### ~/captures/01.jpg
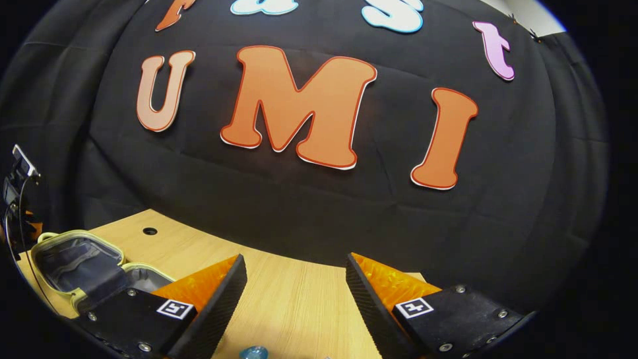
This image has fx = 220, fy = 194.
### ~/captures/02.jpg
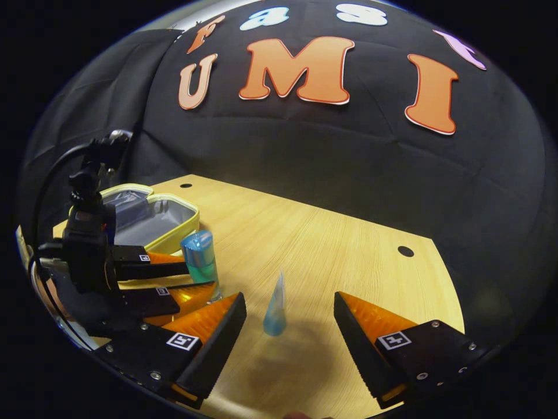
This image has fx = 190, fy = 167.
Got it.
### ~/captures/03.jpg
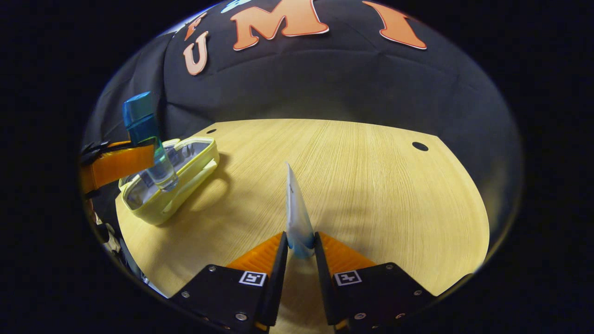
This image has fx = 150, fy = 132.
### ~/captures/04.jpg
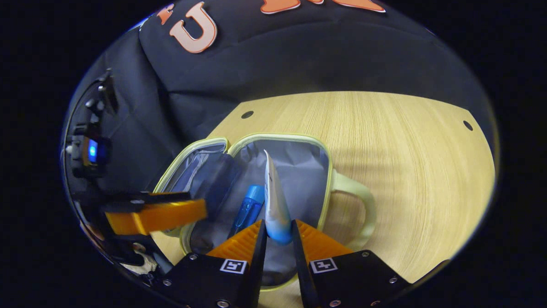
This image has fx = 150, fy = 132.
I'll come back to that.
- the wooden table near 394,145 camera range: 23.5 cm
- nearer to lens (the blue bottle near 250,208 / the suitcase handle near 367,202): the suitcase handle
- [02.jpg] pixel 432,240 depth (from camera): 46.1 cm
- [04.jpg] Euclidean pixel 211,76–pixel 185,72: 16.1 cm
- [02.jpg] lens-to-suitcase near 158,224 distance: 41.6 cm
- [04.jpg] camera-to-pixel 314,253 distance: 7.6 cm
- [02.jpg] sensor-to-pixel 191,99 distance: 59.6 cm
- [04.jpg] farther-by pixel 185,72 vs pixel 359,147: 23.3 cm
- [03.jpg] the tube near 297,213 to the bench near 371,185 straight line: 17.9 cm
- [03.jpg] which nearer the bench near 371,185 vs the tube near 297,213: the tube
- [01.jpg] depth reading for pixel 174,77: 45.7 cm
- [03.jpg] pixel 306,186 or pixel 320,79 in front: pixel 306,186
